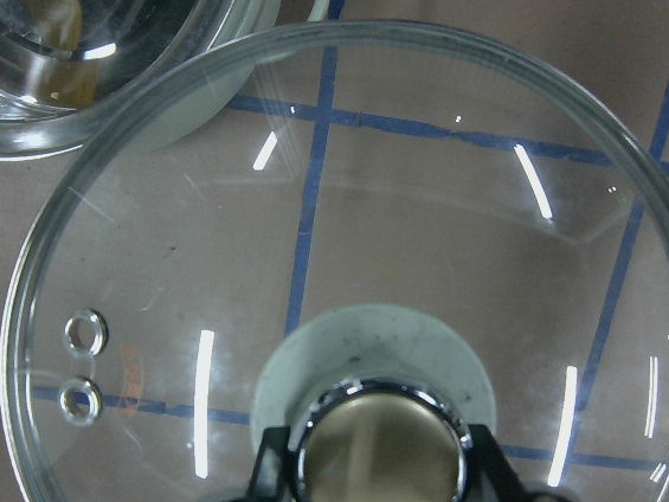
<question>I need to know which is nearer the camera, pixel 521,82 or pixel 192,184. Answer in a sentence.</question>
<answer>Between pixel 521,82 and pixel 192,184, the one closer to the camera is pixel 521,82.</answer>
<question>how far away is pixel 624,68 from the camera in this shot
Answer in a sentence.</question>
<answer>The estimated depth of pixel 624,68 from the camera is 375 mm.</answer>
<question>Give me the range from the camera to pixel 328,108. Answer in a sentence.</question>
<answer>The camera sees pixel 328,108 at a depth of 377 mm.</answer>
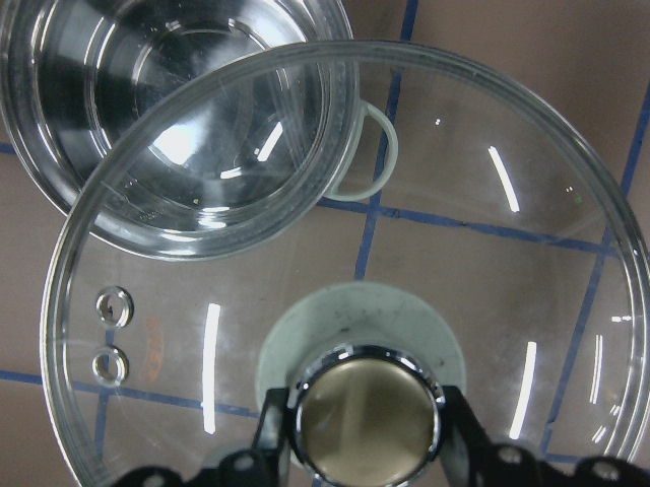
<question>I need to know which is nearer the camera, pixel 256,50 or pixel 125,166. Answer in a sentence.</question>
<answer>Between pixel 256,50 and pixel 125,166, the one closer to the camera is pixel 125,166.</answer>
<question>how far away is pixel 209,293 from the camera in this shot
Answer in a sentence.</question>
<answer>The estimated depth of pixel 209,293 from the camera is 428 mm.</answer>
<question>Give me the range from the camera to pixel 143,85. Answer in a sentence.</question>
<answer>The camera sees pixel 143,85 at a depth of 402 mm.</answer>
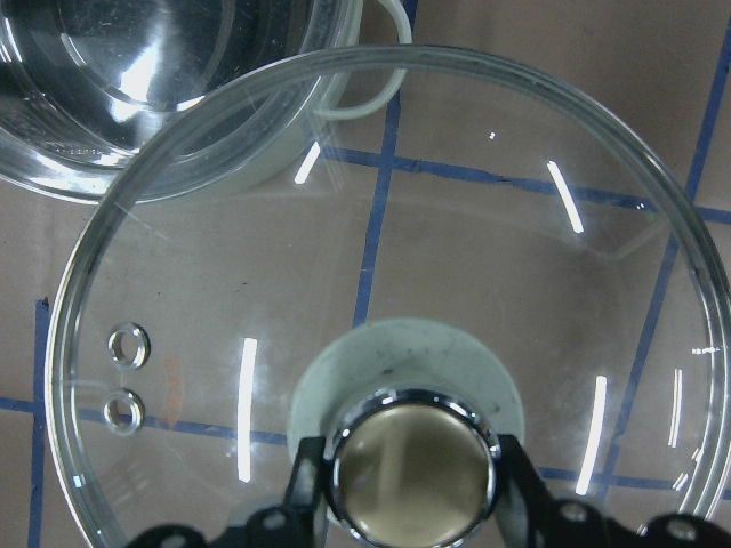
<question>I need to know which is nearer the camera, pixel 407,191 or pixel 159,151. Answer in a sentence.</question>
<answer>Between pixel 407,191 and pixel 159,151, the one closer to the camera is pixel 159,151.</answer>
<question>how far away is pixel 209,265 from the camera in this shot
Answer in a sentence.</question>
<answer>The estimated depth of pixel 209,265 from the camera is 381 mm.</answer>
<question>Give me the range from the camera to pixel 40,526. Answer in a sentence.</question>
<answer>The camera sees pixel 40,526 at a depth of 450 mm.</answer>
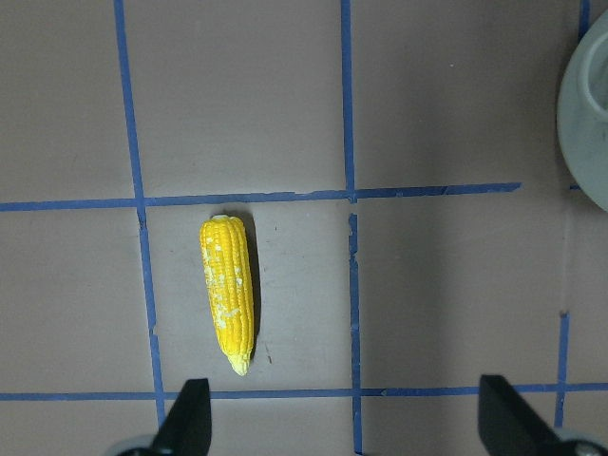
<question>how far away is pixel 284,72 from the camera in this shot
Answer in a sentence.</question>
<answer>The estimated depth of pixel 284,72 from the camera is 467 mm.</answer>
<question>Give me the range from the camera to pixel 277,257. Answer in a sentence.</question>
<answer>The camera sees pixel 277,257 at a depth of 503 mm.</answer>
